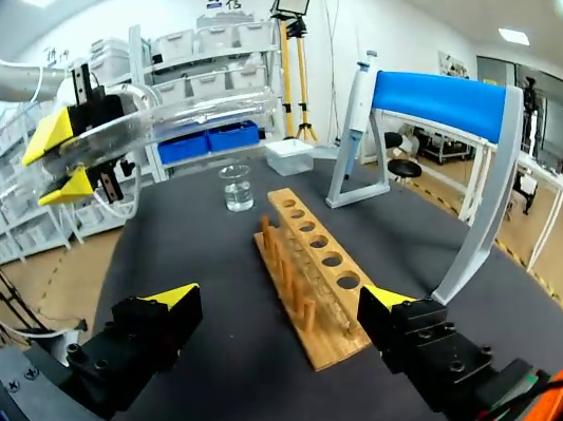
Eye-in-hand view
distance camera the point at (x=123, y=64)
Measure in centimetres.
about 124 centimetres

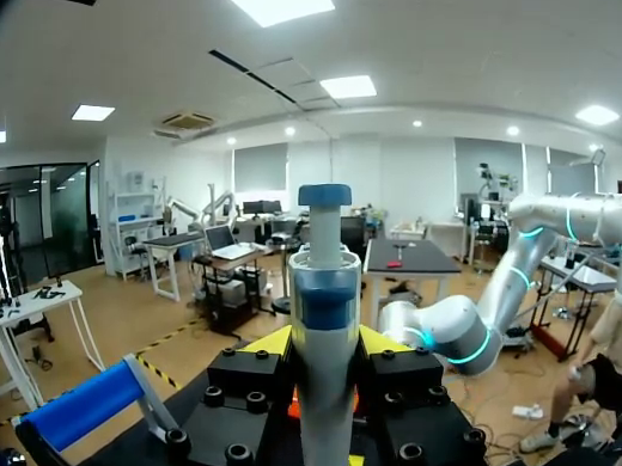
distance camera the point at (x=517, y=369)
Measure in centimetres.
about 127 centimetres

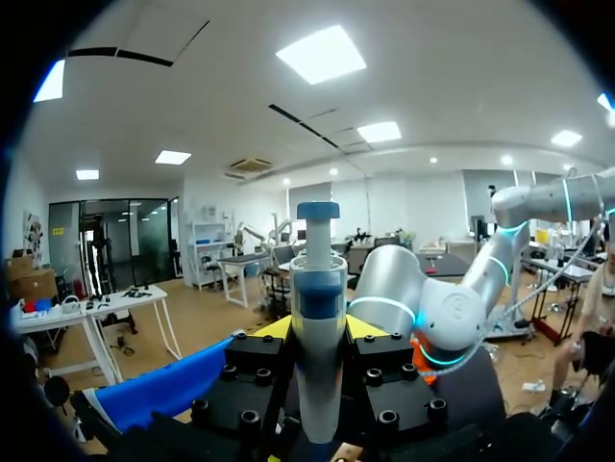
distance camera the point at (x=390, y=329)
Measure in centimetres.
about 22 centimetres

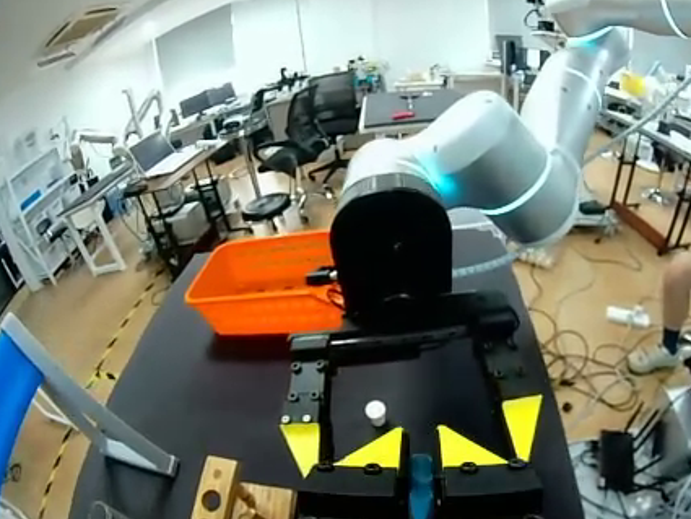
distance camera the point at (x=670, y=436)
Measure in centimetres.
about 54 centimetres

